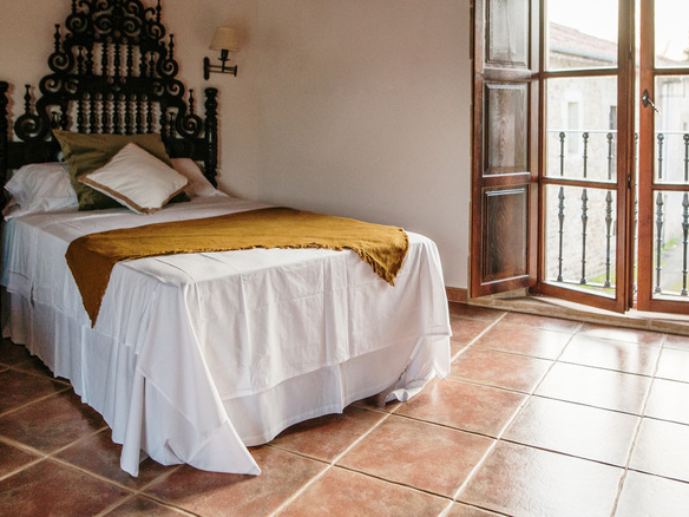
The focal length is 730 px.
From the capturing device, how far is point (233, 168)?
545 cm

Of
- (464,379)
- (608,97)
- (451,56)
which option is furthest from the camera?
(608,97)

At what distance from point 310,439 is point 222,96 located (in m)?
3.23

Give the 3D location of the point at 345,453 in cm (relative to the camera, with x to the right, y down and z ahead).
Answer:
(0, 72, 267)

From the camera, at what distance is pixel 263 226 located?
141 inches

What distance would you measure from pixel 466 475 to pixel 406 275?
100 centimetres

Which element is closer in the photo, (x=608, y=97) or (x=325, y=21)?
(x=325, y=21)

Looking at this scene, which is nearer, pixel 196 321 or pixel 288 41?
pixel 196 321

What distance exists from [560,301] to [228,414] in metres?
2.72

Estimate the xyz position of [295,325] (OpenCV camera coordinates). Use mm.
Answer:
(-187, 255, 2790)

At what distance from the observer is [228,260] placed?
276 centimetres

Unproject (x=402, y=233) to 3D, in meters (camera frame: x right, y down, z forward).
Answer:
(0.27, -0.12, 3.34)

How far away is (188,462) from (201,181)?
2.59 meters

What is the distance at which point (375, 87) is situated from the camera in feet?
16.3

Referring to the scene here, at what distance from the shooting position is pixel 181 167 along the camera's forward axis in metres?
4.76

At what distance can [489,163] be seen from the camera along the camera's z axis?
4335 millimetres

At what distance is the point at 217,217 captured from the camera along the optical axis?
3.89 meters

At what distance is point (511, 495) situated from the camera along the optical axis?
92.2 inches

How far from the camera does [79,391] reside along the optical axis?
318cm

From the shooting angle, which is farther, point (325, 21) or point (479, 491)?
point (325, 21)

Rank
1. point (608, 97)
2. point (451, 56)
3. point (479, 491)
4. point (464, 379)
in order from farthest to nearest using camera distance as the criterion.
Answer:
point (608, 97) > point (451, 56) > point (464, 379) > point (479, 491)

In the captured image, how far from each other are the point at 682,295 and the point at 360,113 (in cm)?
242

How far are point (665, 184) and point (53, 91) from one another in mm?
3686
